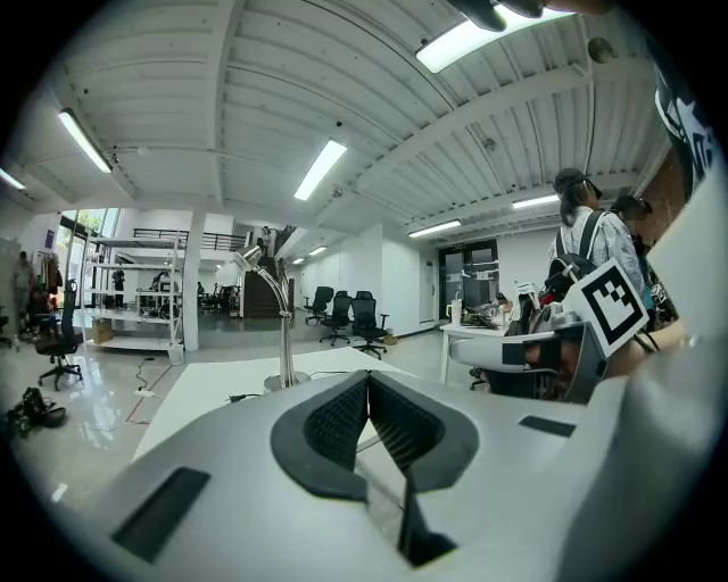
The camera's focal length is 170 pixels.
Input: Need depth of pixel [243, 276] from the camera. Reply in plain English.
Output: The distance from the camera to pixel [243, 276] is 4.47 m.
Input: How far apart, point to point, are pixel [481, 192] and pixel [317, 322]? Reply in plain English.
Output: The estimated distance from pixel [317, 322] to pixel [481, 192] is 4.86 m.
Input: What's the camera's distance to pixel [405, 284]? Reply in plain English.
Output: In camera coordinates, pixel [405, 284] has a depth of 4.29 m.
